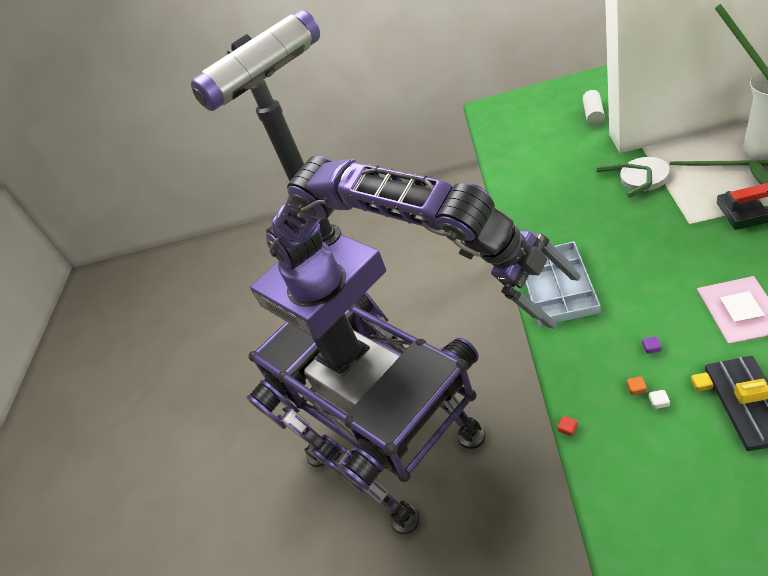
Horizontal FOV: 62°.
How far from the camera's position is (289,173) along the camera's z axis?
61.79 inches

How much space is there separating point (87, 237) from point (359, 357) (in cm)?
221.3

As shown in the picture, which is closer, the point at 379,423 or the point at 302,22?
the point at 302,22

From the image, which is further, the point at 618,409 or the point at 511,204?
the point at 511,204

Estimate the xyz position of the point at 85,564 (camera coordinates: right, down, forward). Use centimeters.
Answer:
(-103.1, 95.5, 221.0)

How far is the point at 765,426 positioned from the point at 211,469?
5.996 feet

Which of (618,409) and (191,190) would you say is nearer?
(618,409)

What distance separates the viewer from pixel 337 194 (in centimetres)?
106.0

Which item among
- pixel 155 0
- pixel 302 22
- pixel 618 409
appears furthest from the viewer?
pixel 155 0

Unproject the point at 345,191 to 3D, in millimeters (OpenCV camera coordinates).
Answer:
(-62, -156, 1036)

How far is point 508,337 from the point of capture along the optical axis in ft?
7.854

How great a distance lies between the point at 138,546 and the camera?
220.2 cm

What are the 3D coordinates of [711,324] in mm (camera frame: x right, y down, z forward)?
(683, 76, 1335)

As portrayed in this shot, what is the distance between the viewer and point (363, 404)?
1731 millimetres

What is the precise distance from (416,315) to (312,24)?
4.697 ft

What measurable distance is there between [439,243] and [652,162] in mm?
1259

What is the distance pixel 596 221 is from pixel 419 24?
146.8 cm

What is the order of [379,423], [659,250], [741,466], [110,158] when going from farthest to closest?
[110,158] > [379,423] > [659,250] > [741,466]

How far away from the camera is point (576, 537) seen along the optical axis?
1834 mm

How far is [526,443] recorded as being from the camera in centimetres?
207.7

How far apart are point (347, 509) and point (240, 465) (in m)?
0.471

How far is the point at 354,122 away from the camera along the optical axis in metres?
2.998

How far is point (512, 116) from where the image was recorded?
206.6cm
